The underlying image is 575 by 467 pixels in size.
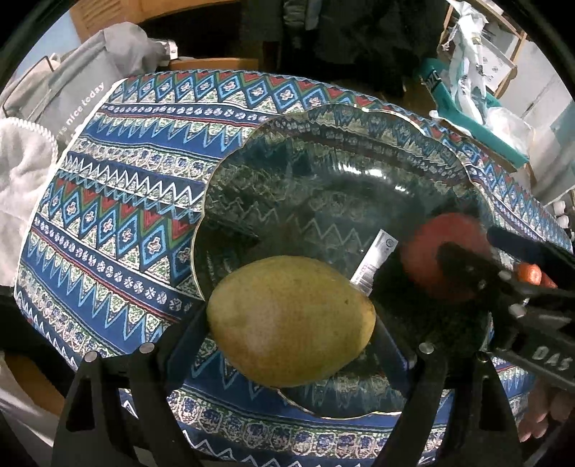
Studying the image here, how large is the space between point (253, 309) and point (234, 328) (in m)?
0.01

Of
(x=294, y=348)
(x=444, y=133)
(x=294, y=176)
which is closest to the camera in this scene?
(x=294, y=348)

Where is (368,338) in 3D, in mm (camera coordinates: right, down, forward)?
(37, 43, 88)

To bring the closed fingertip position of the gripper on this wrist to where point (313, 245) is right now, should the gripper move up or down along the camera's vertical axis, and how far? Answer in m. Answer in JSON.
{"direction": "up", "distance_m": 0.032}

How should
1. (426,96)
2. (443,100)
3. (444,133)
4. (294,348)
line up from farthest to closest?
(426,96)
(443,100)
(444,133)
(294,348)

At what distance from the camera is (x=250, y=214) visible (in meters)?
0.17

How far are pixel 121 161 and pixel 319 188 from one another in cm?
22.8

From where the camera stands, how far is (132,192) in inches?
7.37

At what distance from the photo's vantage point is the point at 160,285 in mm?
163

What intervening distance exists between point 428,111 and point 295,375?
556 millimetres

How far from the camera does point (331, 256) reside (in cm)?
17.6

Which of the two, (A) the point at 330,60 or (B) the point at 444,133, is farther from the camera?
(A) the point at 330,60

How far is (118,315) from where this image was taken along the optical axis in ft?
0.48

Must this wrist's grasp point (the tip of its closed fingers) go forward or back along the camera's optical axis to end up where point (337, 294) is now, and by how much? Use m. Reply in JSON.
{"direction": "back", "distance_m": 0.043}

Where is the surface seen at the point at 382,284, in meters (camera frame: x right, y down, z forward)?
(0.079, 0.034, 0.166)

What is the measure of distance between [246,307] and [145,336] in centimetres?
12.6

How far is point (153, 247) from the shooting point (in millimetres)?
174

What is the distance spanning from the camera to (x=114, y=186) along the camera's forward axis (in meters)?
0.19

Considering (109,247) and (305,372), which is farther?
(109,247)

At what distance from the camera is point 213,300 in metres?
0.10

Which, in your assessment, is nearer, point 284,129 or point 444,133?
point 284,129

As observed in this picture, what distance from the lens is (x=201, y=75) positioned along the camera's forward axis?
0.22 meters

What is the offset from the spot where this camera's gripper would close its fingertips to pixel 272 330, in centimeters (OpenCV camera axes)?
(-0.5, -0.1, -5.1)

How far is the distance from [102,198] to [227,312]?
0.709 ft

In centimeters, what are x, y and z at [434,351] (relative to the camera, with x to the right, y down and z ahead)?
(5.8, 4.3, 6.4)

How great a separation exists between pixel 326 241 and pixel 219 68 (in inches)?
26.78

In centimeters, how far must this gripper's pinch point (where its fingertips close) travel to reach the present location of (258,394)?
7.8
